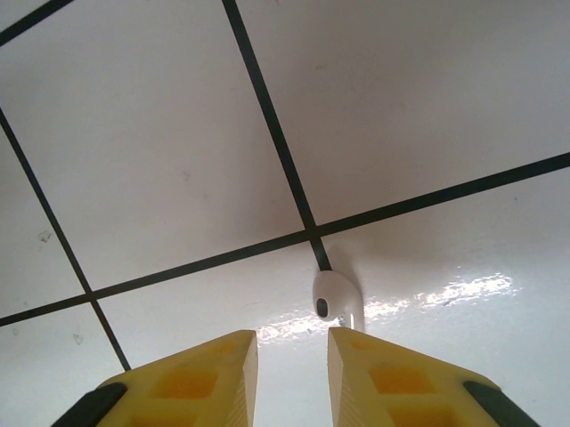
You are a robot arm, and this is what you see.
Q: distance from camera to the white earbud near (x=331, y=298)?
A: 12 cm.
Q: If I drew a straight line from the spot at (x=557, y=134) to the white earbud near (x=331, y=298), how long would it be?
A: 8 cm.
Q: The spot at (x=37, y=79) — depth?
A: 13 cm.
Q: What distance is the spot at (x=159, y=68) from the camera at?
A: 11 cm.
Q: How far is the spot at (x=557, y=134) from me, looking through this camera?
A: 9 cm.
